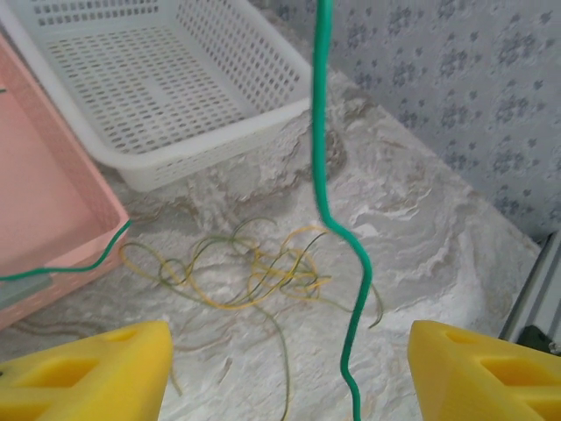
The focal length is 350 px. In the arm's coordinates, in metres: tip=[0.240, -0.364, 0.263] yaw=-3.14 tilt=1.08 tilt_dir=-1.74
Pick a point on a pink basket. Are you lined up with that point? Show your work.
Pink basket: pixel (61, 212)
Spot straight below the gripper: (203, 414)
Error right in the image: about -0.161 m
Error up in the image: about 0.165 m
Image right, in the arm's axes = (cos(yaw), sin(yaw)) = (cos(-3.14), sin(-3.14)) = (-1.000, -0.002)
Image up, in the arm's axes = (-sin(yaw), cos(yaw)) = (0.002, -1.000)
Move = error right * image right + error up * image up = -0.161 * (-1.000, -0.002) + 0.165 * (0.002, -1.000) = (0.161, -0.165) m
New position = tip + move = (0.240, -0.364) + (0.161, -0.165) = (0.401, -0.529) m
Distance to move = sqrt(0.161^2 + (-0.165)^2) = 0.231 m
Lined up (within 0.02 m)? 0.231 >= 0.02, so no
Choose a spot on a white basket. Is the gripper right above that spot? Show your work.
White basket: pixel (168, 88)
Spot straight below the gripper: (203, 414)
Error right in the image: about -0.099 m
Error up in the image: about 0.374 m
Image right, in the arm's axes = (cos(yaw), sin(yaw)) = (cos(-3.14), sin(-3.14)) = (-1.000, -0.002)
Image up, in the arm's axes = (-sin(yaw), cos(yaw)) = (0.002, -1.000)
Move = error right * image right + error up * image up = -0.099 * (-1.000, -0.002) + 0.374 * (0.002, -1.000) = (0.100, -0.374) m
New position = tip + move = (0.240, -0.364) + (0.100, -0.374) = (0.340, -0.738) m
Distance to move = sqrt(0.100^2 + (-0.374)^2) = 0.387 m
Lined up (within 0.02 m)? 0.387 >= 0.02, so no
